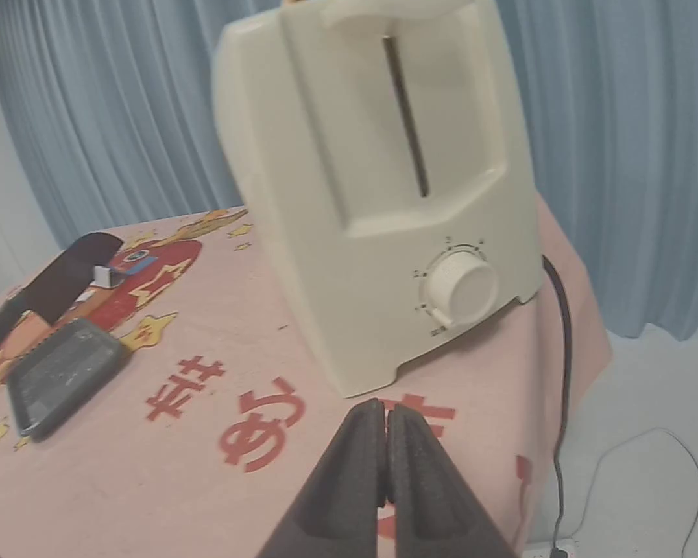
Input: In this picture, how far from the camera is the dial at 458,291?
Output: 0.128 metres
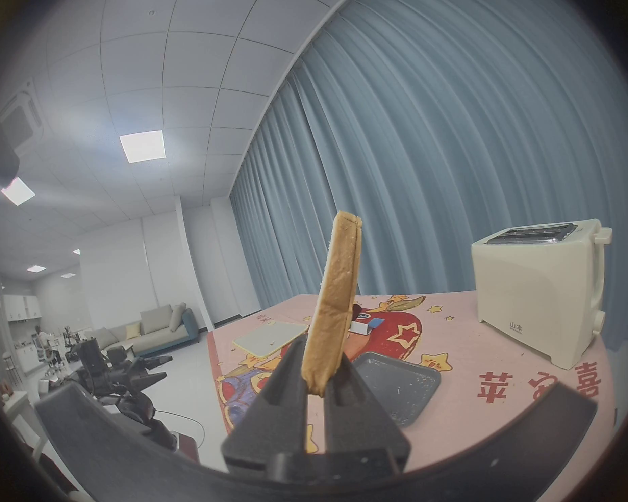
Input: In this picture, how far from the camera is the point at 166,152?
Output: 1.739 metres
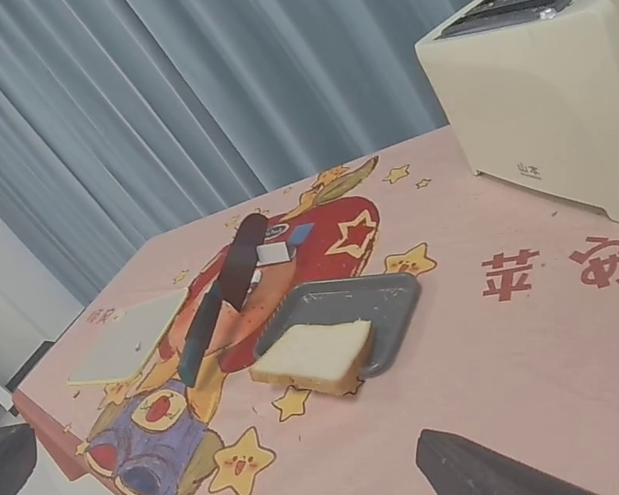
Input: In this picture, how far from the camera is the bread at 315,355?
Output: 0.329 metres
